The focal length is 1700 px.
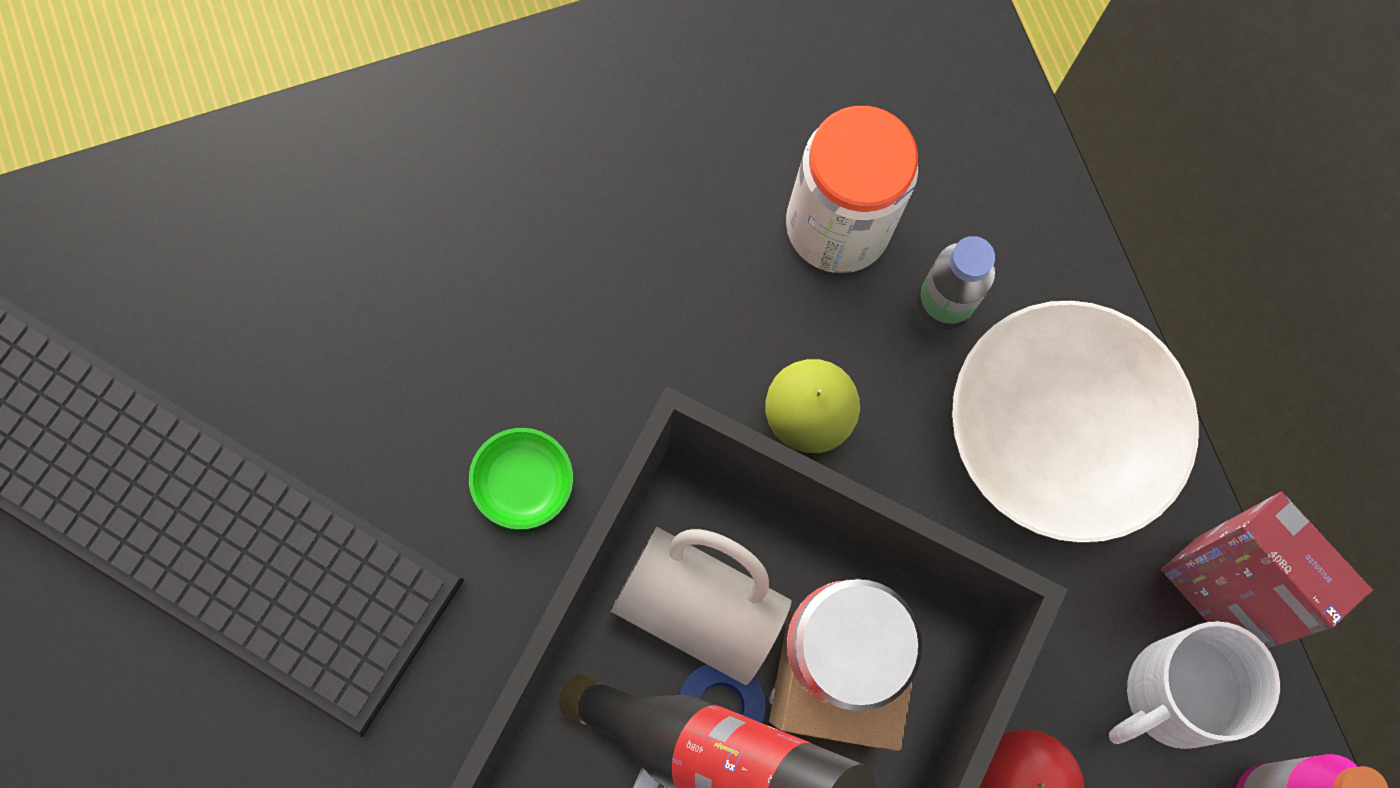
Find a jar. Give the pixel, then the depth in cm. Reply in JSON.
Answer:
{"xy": [851, 188], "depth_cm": 117.9}

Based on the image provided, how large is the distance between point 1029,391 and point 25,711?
760 millimetres

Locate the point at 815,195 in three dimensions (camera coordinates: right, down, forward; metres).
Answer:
(0.081, -0.140, 1.197)

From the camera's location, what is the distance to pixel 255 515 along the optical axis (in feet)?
3.984

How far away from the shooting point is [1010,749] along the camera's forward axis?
1.157 meters

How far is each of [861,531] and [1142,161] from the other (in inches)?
32.25

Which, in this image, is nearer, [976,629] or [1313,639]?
[976,629]

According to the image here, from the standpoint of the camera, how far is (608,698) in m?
1.138

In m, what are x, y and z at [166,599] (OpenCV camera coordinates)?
(-0.375, 0.145, 1.198)

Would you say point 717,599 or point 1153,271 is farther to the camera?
point 1153,271

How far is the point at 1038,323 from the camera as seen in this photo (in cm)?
127.0

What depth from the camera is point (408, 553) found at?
121.7cm

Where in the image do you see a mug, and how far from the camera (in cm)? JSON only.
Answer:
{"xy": [704, 601], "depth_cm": 114.8}

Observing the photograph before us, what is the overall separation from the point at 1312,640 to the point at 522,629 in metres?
0.999

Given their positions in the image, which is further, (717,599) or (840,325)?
(840,325)

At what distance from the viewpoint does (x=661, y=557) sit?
115.3cm

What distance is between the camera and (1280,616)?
3.747 feet

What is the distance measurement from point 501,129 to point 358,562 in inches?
14.00

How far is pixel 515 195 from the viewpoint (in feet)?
4.295
